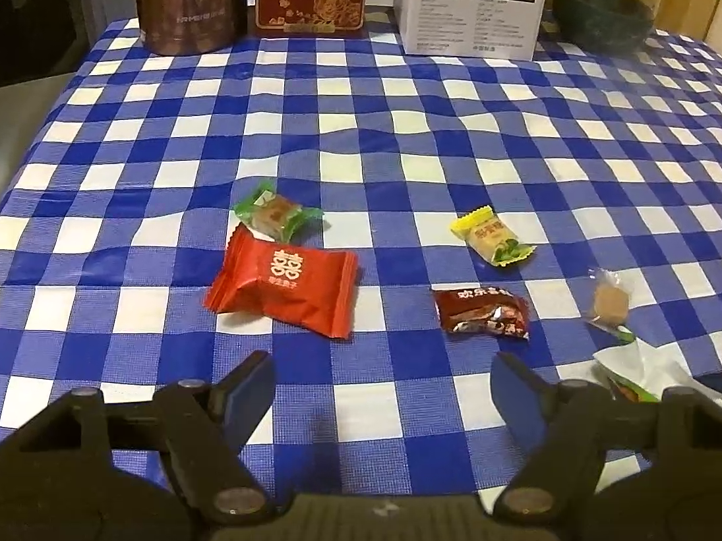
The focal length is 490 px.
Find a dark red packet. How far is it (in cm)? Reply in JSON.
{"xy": [465, 310], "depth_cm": 23.7}
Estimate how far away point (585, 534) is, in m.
0.050
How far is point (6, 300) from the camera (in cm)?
21.4
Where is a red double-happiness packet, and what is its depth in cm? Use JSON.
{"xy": [297, 285], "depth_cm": 22.2}
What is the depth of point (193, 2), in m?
0.388
